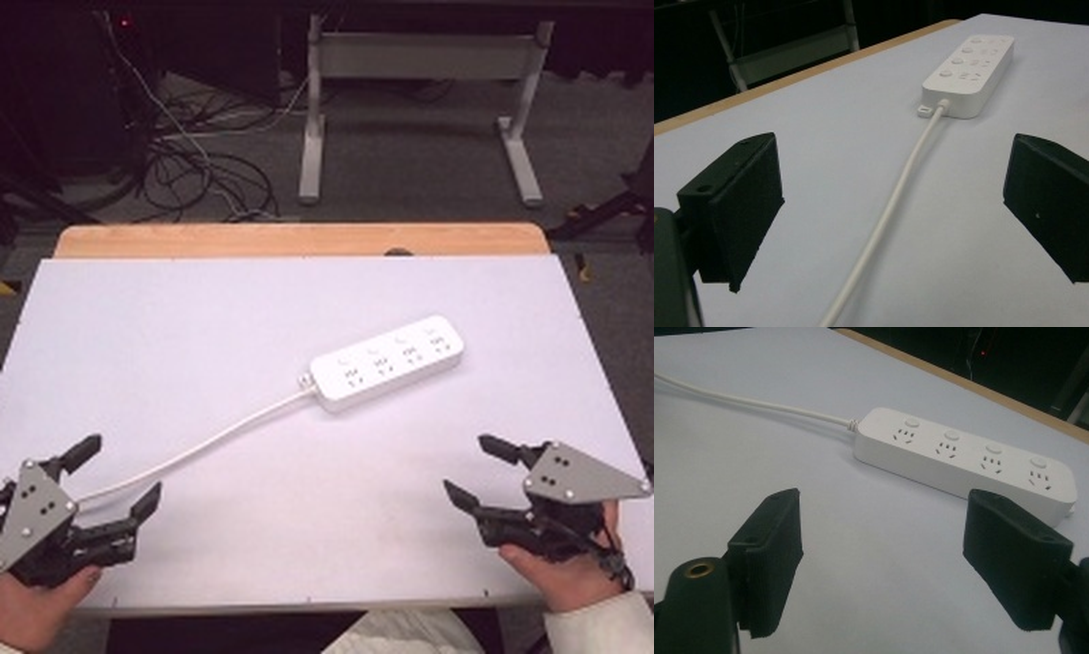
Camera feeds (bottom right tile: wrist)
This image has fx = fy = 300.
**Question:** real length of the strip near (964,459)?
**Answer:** 7.5 inches

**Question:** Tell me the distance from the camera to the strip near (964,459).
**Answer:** 10.3 inches

